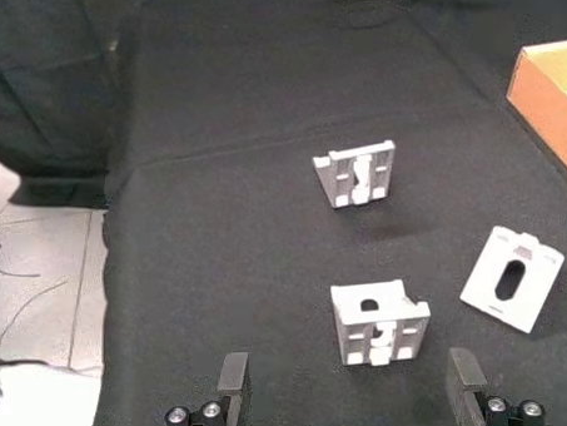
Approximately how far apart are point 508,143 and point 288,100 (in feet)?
0.51

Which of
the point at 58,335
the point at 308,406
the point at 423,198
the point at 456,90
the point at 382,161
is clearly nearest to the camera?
the point at 308,406

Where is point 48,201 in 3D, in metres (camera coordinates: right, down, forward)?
(-0.598, -0.032, 1.288)

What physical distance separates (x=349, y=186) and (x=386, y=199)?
30mm

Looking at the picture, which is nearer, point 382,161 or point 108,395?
point 108,395

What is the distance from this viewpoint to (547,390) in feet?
0.70

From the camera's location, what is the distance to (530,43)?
0.40 metres

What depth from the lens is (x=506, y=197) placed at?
286 mm

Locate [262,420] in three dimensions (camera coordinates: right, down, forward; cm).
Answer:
(-0.9, 8.8, 21.4)

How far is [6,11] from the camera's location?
3.097ft

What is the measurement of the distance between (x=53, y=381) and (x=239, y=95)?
1.802ft

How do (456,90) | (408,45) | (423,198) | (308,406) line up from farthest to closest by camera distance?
(408,45), (456,90), (423,198), (308,406)

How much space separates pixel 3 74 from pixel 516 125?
3.405 feet

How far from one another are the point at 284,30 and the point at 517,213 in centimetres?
25.3

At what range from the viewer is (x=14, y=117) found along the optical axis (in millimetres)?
1108

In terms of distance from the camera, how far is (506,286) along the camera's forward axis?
0.808ft

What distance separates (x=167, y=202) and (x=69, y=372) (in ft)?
1.75

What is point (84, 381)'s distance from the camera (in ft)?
2.31

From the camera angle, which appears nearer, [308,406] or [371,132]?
[308,406]

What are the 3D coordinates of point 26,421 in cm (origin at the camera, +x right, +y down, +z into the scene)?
(-33.8, 27.5, 67.6)

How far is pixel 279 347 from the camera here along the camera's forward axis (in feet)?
0.77

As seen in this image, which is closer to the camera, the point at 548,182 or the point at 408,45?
the point at 548,182

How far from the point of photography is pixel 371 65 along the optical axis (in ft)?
1.26
